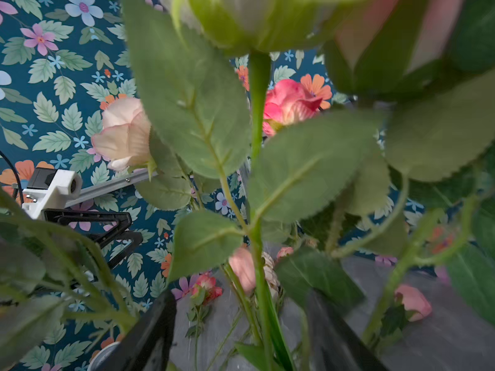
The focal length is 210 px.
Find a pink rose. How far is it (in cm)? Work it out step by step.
Position in the image: (120, 143)
Edges: (111, 104), (131, 165)
Apparent span = √((131 − 111)² + (165 − 104)²) = 64 px
Real span ≈ 6.0 cm
Distance from the camera = focal length × real span / apparent span = 210 × 6.0 / 64 = 19.7 cm
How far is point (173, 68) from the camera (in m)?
0.075
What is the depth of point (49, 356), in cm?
53.0
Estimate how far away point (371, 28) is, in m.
0.067
